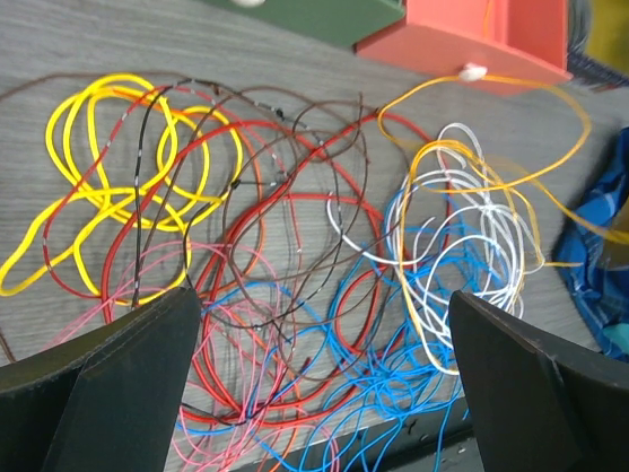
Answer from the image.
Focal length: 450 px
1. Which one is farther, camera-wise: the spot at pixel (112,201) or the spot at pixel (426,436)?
The more distant is the spot at pixel (426,436).
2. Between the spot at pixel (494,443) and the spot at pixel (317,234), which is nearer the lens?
The closer one is the spot at pixel (494,443).
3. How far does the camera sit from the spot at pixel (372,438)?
Somewhere near 351 mm.
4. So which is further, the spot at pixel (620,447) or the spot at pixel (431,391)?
The spot at pixel (431,391) is the farther one.
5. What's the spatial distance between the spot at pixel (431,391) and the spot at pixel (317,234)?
That's roughly 178 mm.
